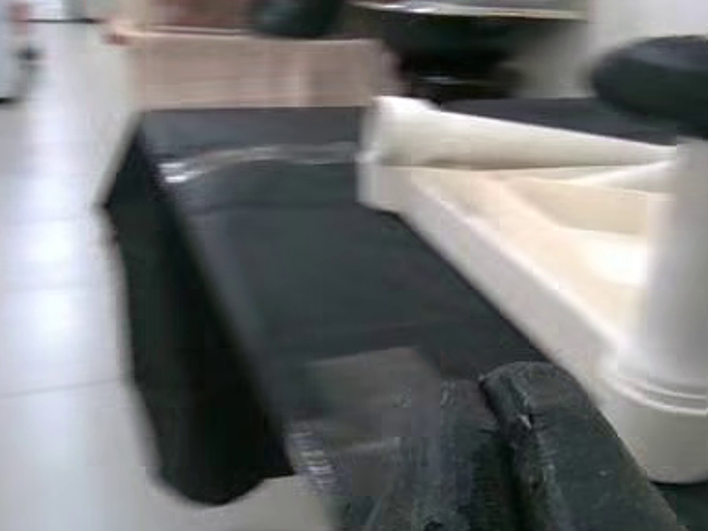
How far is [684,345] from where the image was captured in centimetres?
26.4

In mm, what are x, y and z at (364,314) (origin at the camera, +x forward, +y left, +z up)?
(411, -7, -27)

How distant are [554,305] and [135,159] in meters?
0.575

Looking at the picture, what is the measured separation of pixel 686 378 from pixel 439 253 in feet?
0.798

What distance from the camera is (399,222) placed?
54.7cm

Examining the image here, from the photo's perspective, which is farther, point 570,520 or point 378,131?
point 378,131

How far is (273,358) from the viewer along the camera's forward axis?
0.370 metres

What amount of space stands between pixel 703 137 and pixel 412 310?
21.1 centimetres

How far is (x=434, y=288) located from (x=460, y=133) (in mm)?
165

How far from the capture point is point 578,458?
0.223 feet

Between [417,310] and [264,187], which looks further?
[264,187]

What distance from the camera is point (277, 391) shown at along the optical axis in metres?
0.344

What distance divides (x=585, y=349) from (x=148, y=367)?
67.6 centimetres

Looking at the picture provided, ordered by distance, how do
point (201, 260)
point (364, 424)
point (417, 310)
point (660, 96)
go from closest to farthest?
1. point (660, 96)
2. point (364, 424)
3. point (417, 310)
4. point (201, 260)

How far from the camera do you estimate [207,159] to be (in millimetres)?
664

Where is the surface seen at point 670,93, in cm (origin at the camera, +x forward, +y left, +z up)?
(22.4, -9.7, 5.3)

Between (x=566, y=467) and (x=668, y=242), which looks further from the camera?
(x=668, y=242)

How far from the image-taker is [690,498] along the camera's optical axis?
0.266 metres

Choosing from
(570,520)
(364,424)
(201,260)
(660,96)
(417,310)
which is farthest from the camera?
(201,260)

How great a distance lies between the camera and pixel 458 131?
562 millimetres

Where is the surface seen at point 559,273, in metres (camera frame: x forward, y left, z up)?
(0.376, -0.106, -0.004)

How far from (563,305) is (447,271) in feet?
0.376

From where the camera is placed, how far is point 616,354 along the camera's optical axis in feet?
0.962
